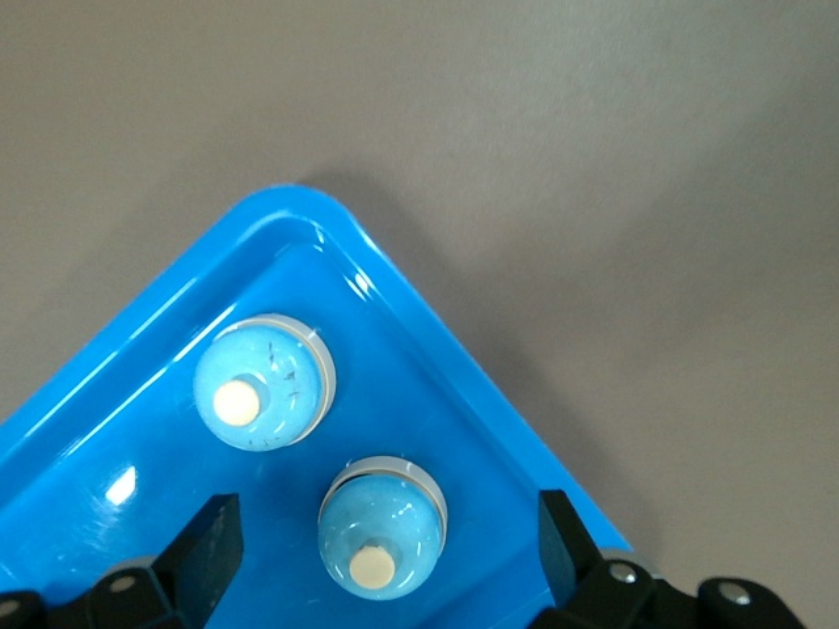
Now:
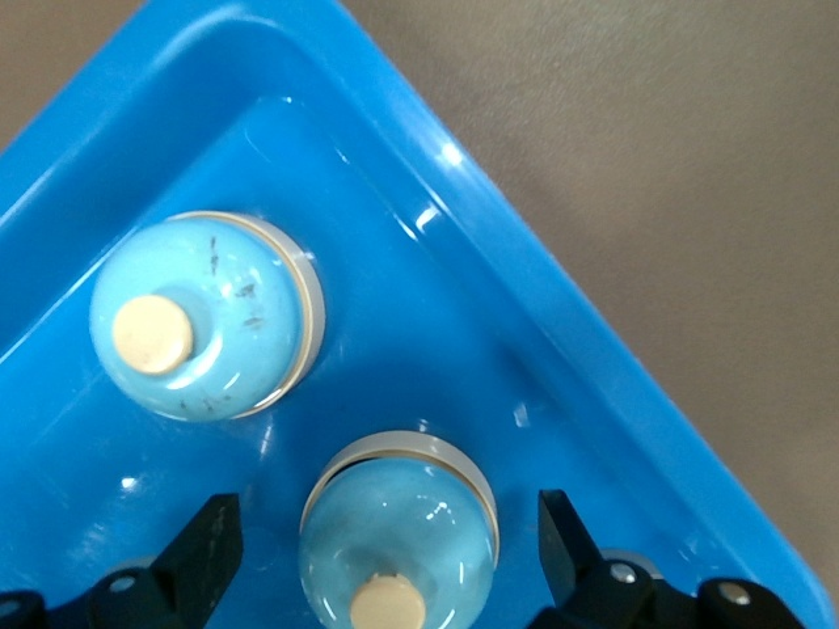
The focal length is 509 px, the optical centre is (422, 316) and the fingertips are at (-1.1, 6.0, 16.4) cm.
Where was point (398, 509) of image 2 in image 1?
[381, 507]
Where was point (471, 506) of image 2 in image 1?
[427, 506]
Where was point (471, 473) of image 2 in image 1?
[430, 485]
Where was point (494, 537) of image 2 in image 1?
[443, 527]
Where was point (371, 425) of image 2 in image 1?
[366, 451]
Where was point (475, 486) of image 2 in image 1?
[431, 494]
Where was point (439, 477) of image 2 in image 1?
[408, 488]
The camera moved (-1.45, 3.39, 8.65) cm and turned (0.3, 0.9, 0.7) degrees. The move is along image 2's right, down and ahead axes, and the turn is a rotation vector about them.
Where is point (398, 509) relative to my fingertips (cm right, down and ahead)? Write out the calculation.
Match in image 1: (381, 507)
Lens distortion: small
With the camera's turn undone = (381, 507) rotated by (-0.3, -0.9, -0.7) degrees = (375, 511)
Parallax in x = 375 - 398 = -23 px
Pixels from centre = 375 - 422 = -47 px
Depth = (focal length · move right - pixels from centre · move ahead) / parallax = (509 · (-1.45) - (-47) · 8.65) / (-23) = (-738.05 - (-406.55)) / (-23) = -331.5 / (-23) = 14.4 cm
Right of the camera = (x - centre x) · depth / focal length = (398 - 422) · 14.4 / 509 = -0.7 cm
Down from the camera = (y - centre y) · depth / focal length = (509 - 316) · 14.4 / 509 = 5.5 cm
From the fingertips = (right, down, depth) - fingertips = (-0.7, 5.5, 14.4) - (-1.1, 6.0, 16.4) = (0.4, -0.5, -2.0) cm
If I closed now, would that point be between the fingertips? yes
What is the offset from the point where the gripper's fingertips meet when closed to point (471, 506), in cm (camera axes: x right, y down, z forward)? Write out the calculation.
Match in image 1: (427, 506)
Lens distortion: small
With the camera's turn undone = (427, 506) rotated by (-0.3, -0.9, -0.7) degrees = (421, 509)
Parallax in x = 421 - 471 = -50 px
Pixels from centre = 421 - 422 = -1 px
Depth = (focal length · move right - pixels from centre · move ahead) / parallax = (509 · (-1.45) - (-1) · 8.65) / (-50) = (-738.05 - (-8.65)) / (-50) = -729.4 / (-50) = 14.6 cm
Right of the camera = (x - centre x) · depth / focal length = (471 - 422) · 14.6 / 509 = 1.4 cm
Down from the camera = (y - centre y) · depth / focal length = (506 - 316) · 14.6 / 509 = 5.4 cm
From the fingertips = (right, down, depth) - fingertips = (1.4, 5.4, 14.6) - (-1.1, 6.0, 16.4) = (2.5, -0.6, -1.8) cm
If I closed now, would that point be between the fingertips? maybe
